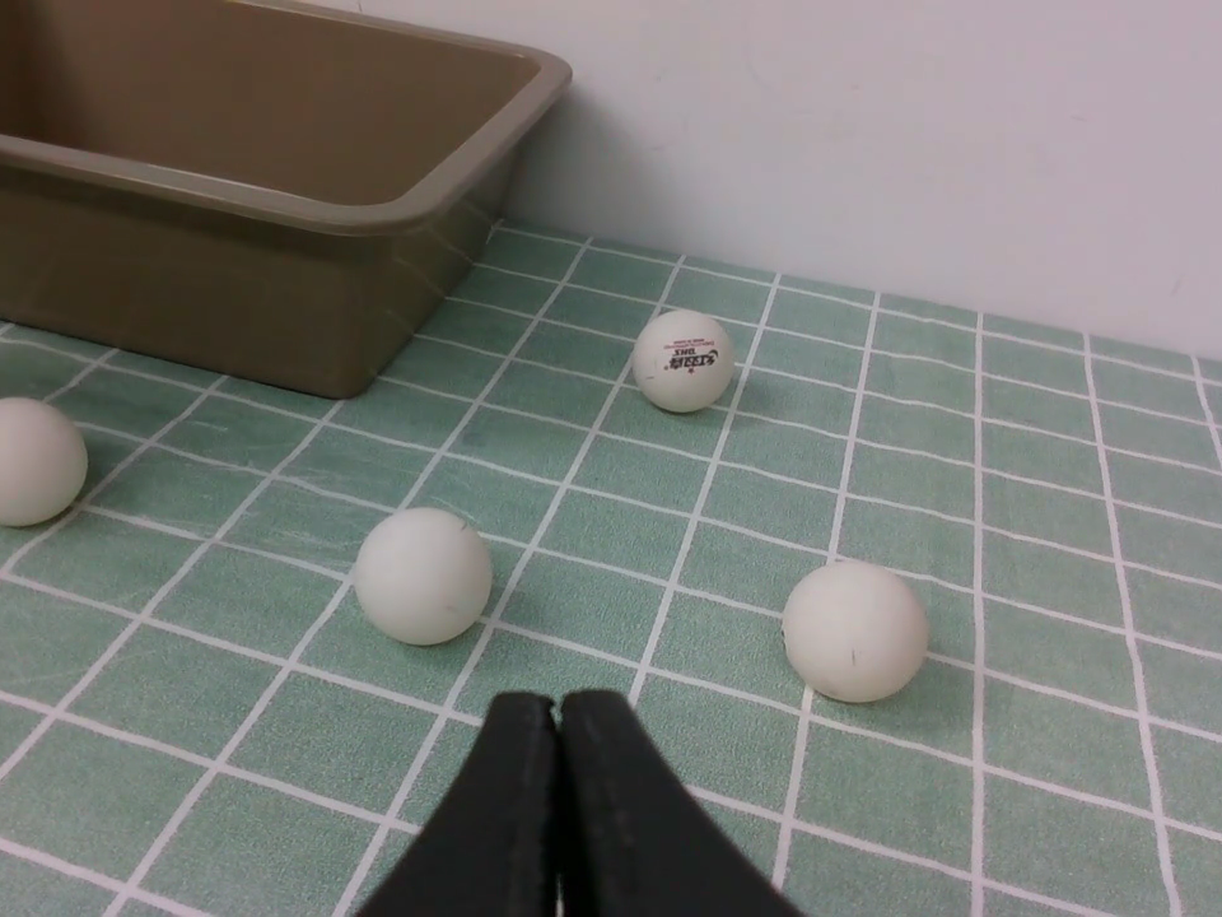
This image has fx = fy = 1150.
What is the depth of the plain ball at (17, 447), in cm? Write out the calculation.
Physical span ≈ 4.0 cm
Edge pixels: (17, 398), (17, 526)
Span in pixels = 526 − 398 = 128 px
Depth = focal length × physical span / span in pixels = 1150 × 4.0 / 128 = 35.9 cm
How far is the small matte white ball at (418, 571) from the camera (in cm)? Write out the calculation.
Physical span ≈ 4.0 cm
Edge pixels: (374, 527), (472, 625)
Span in pixels = √((472 − 374)² + (625 − 527)²) = 139 px
Depth = focal length × physical span / span in pixels = 1150 × 4.0 / 139 = 33.1 cm
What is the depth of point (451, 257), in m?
0.502
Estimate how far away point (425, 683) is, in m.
0.334
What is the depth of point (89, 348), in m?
0.468
